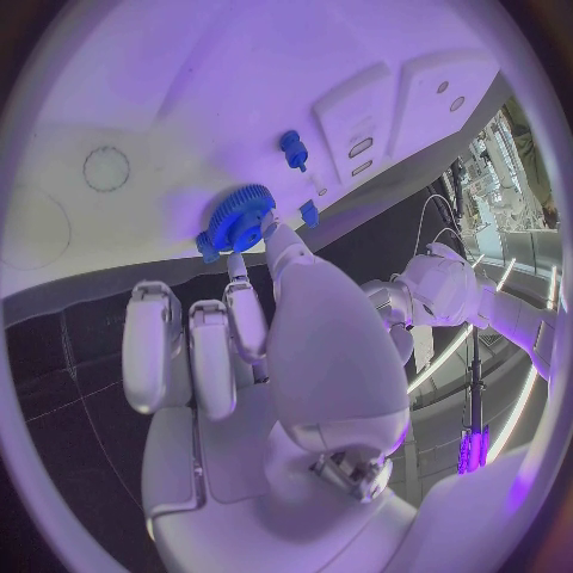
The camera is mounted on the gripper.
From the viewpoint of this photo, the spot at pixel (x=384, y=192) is 29.1 cm away.
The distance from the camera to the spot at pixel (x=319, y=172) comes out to 13.8 cm.
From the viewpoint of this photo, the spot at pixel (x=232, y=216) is 11.3 cm away.
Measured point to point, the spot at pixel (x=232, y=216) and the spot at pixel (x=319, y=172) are 9.1 cm apart.
